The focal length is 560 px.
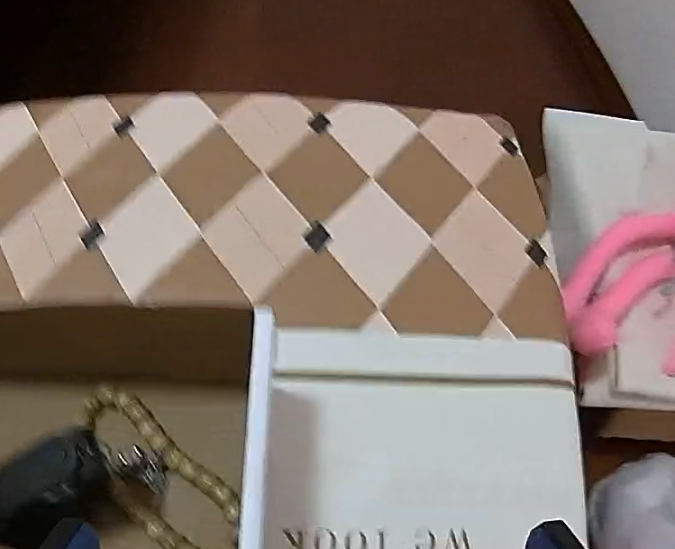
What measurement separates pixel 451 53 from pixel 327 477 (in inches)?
43.08

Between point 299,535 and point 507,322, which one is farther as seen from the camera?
point 507,322

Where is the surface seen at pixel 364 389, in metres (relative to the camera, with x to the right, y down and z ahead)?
(0.012, 0.051, 0.246)

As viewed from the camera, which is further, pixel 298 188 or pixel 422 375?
pixel 298 188

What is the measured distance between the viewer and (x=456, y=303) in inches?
10.77

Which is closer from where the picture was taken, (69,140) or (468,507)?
(468,507)

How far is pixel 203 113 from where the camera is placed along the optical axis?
12.92 inches

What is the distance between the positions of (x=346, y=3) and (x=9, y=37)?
0.801 metres

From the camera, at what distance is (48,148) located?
1.015 feet

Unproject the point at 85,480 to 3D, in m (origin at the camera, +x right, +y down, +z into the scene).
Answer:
(-0.088, 0.069, 0.168)

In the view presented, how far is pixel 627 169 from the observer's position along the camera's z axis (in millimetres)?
681

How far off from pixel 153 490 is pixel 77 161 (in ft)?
0.660

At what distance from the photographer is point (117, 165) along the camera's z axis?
0.995 ft

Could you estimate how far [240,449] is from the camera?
0.223 meters

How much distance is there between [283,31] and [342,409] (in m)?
1.061

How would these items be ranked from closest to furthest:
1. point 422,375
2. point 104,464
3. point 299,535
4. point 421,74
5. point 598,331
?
point 104,464
point 299,535
point 422,375
point 598,331
point 421,74

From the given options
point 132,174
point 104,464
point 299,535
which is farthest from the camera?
point 132,174

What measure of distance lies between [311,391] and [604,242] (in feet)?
1.600

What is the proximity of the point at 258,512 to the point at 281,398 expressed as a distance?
0.304 ft

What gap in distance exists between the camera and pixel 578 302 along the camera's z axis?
0.551 metres

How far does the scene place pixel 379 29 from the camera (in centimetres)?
114.8

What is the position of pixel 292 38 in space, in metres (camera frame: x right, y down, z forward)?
(-0.088, -0.504, 1.103)

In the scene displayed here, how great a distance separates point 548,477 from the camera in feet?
0.758
